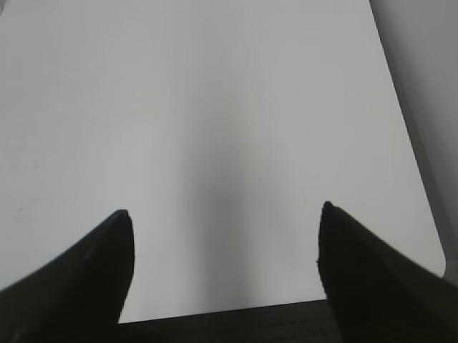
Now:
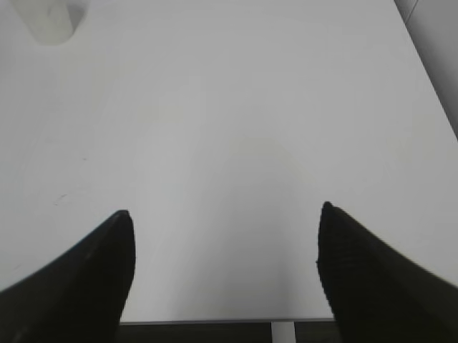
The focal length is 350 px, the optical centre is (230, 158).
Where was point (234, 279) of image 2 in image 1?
[197, 284]
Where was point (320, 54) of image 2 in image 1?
[280, 32]
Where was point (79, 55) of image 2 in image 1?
[14, 42]
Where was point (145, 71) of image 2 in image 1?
[92, 60]
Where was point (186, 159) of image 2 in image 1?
[145, 164]
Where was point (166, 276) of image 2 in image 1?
[134, 287]
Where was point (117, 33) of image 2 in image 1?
[54, 10]
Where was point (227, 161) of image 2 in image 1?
[186, 164]
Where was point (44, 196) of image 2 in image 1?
[2, 214]
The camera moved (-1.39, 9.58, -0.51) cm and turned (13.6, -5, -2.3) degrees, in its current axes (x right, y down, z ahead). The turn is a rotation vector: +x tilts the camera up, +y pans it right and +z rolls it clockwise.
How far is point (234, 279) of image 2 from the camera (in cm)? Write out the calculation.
Same point in image 1: (197, 284)
Lens distortion: small
Corrected for the turn = (197, 284) rotated by (-13.6, 5, 2.3) degrees = (218, 387)
Shift in y = 387 − 279 = 108 px
Pixels from centre = 387 − 158 = 229 px
Depth = (focal length × move down − pixels from centre × move ahead) ÷ shift = (350 × 9.58 − 229 × (-0.51)) ÷ 108 = (3353 − (-116.79)) ÷ 108 = 3469.79 ÷ 108 = 32.1 cm
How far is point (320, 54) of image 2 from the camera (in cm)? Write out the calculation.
Same point in image 1: (280, 32)
Lens distortion: small
Corrected for the turn = (280, 32) rotated by (-13.6, 5, 2.3) degrees = (311, 121)
Shift in y = 121 − 54 = 67 px
Pixels from centre = 121 − 158 = -37 px
Depth = (focal length × move down − pixels from centre × move ahead) ÷ shift = (350 × 9.58 − (-37) × (-0.51)) ÷ 67 = (3353 − 18.87) ÷ 67 = 3334.13 ÷ 67 = 49.8 cm
